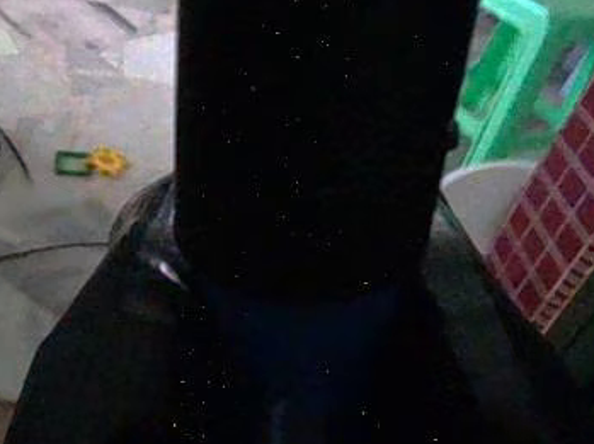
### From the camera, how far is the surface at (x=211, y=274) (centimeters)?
The surface at (x=211, y=274) has a depth from the camera of 6.5 centimeters.

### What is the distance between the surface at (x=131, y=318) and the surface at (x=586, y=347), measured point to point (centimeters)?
The estimated distance from the surface at (x=586, y=347) to the surface at (x=131, y=318) is 99.0 centimeters.

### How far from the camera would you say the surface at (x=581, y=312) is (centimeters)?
Looking through the camera, the surface at (x=581, y=312) is about 92.4 centimeters away.

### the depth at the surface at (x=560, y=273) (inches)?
Relative to the camera, the surface at (x=560, y=273) sits at a depth of 36.6 inches.

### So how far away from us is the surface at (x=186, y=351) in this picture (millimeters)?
The z-distance from the camera to the surface at (x=186, y=351) is 63 millimeters.

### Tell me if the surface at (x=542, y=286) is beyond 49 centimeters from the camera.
yes

